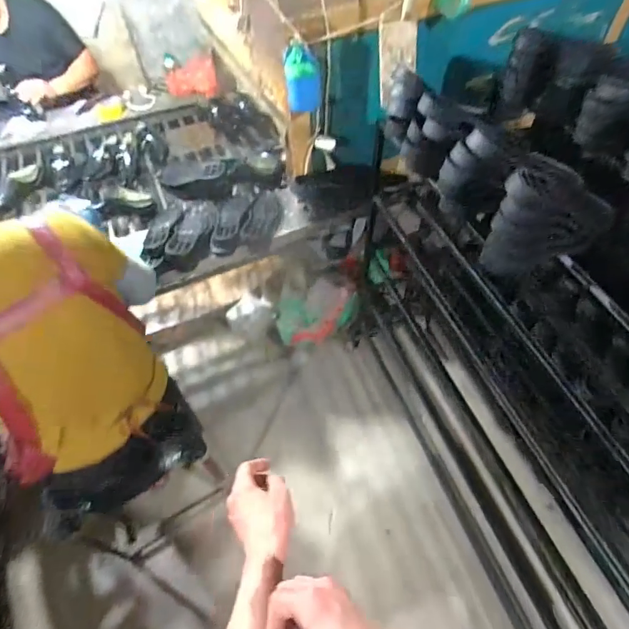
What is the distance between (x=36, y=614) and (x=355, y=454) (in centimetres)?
125.7

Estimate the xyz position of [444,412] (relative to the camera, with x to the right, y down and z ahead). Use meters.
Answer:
(0.550, 0.414, 1.793)

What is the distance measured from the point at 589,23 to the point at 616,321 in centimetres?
149.2

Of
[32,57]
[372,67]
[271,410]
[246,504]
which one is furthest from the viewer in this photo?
[32,57]

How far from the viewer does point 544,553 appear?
58.07 inches

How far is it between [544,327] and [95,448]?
1.101 meters

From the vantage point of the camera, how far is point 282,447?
72.85 inches

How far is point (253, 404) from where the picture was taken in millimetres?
1920

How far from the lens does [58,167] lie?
172.5 centimetres

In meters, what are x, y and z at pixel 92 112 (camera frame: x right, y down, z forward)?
(-1.070, -0.971, 2.038)

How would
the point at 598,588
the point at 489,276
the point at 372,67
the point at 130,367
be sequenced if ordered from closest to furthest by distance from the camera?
the point at 130,367 → the point at 489,276 → the point at 372,67 → the point at 598,588

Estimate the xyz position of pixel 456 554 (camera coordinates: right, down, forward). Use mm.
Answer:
(520, 883, 1555)

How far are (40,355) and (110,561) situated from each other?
1090mm

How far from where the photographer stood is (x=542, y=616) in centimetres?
140.4

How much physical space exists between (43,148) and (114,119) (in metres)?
0.348

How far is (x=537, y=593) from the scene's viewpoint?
4.701 ft

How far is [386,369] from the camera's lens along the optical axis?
194.1 cm

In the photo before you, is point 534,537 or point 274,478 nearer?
point 274,478

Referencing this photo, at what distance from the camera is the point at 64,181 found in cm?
172.9

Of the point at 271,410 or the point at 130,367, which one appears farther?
the point at 271,410

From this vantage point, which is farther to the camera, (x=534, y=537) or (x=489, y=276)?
(x=534, y=537)

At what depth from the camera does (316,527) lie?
1.684 metres

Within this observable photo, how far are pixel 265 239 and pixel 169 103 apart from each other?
1156 millimetres
